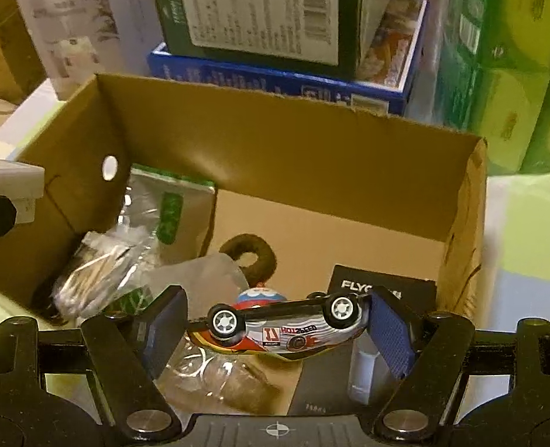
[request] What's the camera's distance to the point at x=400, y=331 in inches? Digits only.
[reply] 4.0
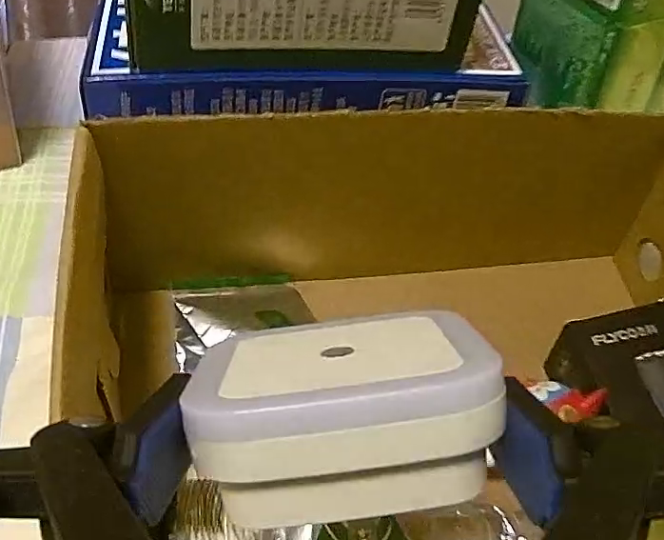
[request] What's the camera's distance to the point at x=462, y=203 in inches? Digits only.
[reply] 15.2
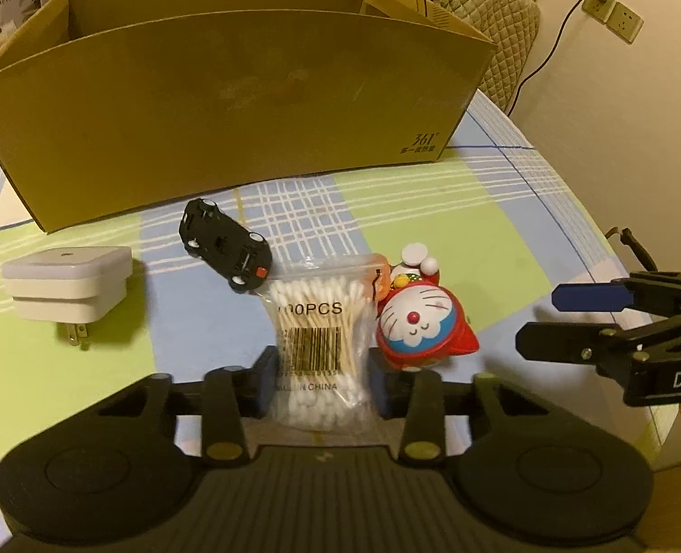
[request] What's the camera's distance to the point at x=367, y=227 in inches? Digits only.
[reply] 9.2
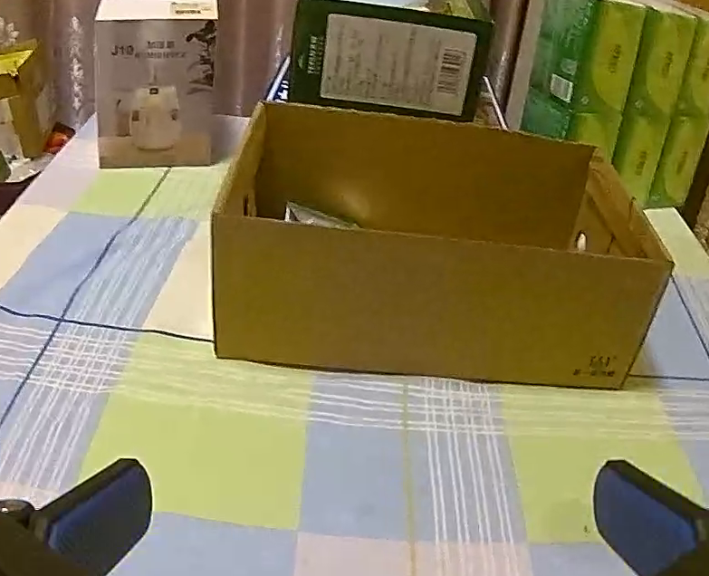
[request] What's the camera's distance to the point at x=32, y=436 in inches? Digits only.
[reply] 16.6
